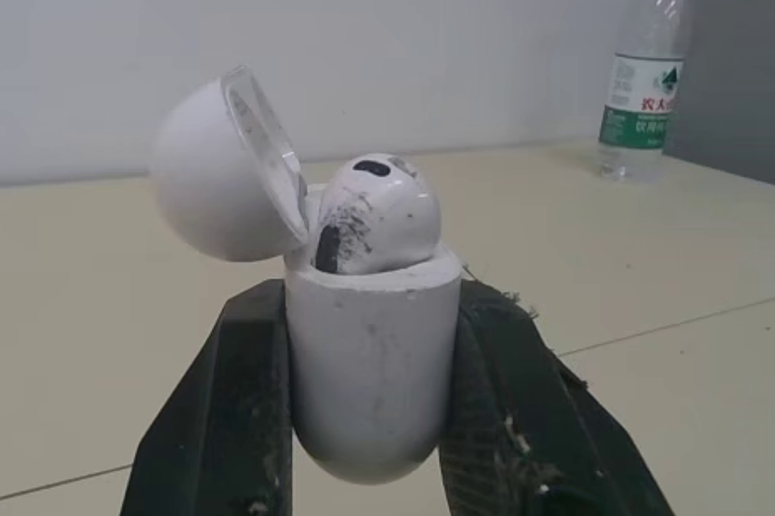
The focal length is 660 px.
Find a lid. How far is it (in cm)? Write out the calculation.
Position in the image: (226, 172)
Edge pixels: (186, 99), (265, 257)
Size in pixels = sqrt((265 - 186)**2 + (257 - 99)**2) = 177 px
Physical size ~ 1.9 cm
Depth = focal length * physical size / size in pixels = 660 * 1.9 / 177 = 7.1 cm
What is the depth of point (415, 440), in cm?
7.7
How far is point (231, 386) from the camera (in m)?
0.067
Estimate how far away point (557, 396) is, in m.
0.066
